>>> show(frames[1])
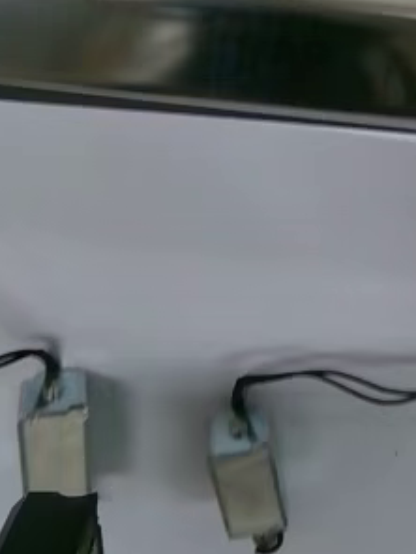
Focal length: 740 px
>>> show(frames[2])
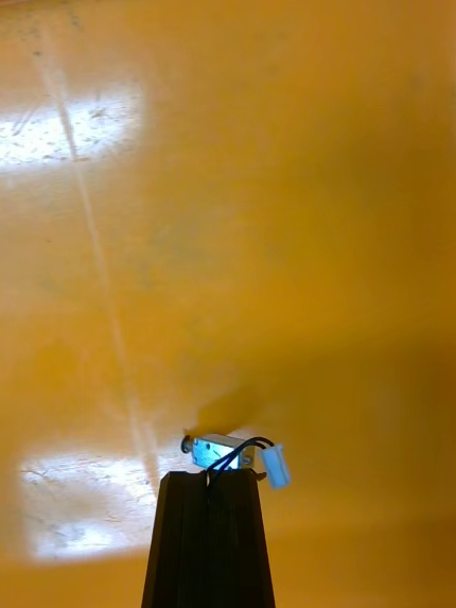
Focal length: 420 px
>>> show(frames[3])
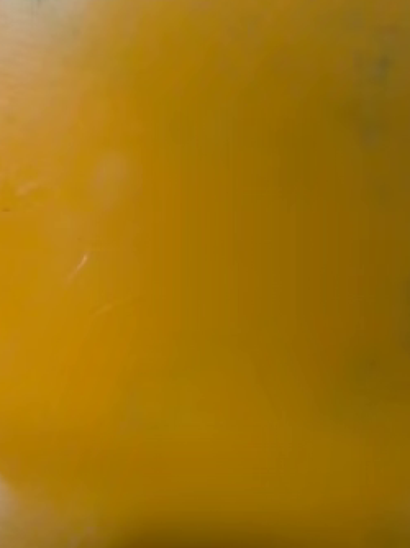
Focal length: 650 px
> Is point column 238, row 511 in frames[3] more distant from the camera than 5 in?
Nope
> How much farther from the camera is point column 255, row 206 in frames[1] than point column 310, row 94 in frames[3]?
2 in
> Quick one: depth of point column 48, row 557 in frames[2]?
About 7 in
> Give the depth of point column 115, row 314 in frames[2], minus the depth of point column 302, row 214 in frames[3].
3 in
